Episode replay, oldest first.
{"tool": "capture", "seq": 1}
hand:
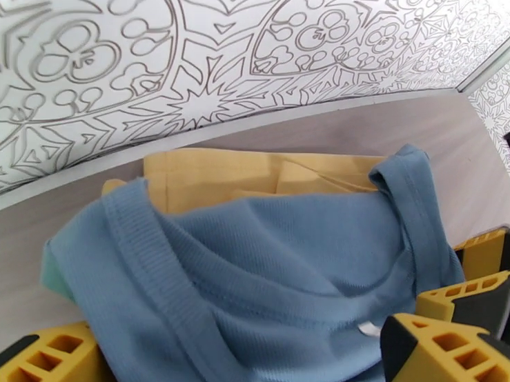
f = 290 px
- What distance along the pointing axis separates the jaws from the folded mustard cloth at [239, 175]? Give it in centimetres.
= 10.9
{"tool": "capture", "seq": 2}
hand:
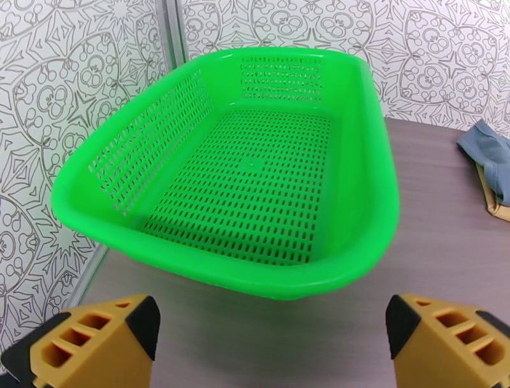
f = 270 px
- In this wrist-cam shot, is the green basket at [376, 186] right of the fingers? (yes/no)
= yes
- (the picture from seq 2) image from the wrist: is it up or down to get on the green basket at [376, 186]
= up
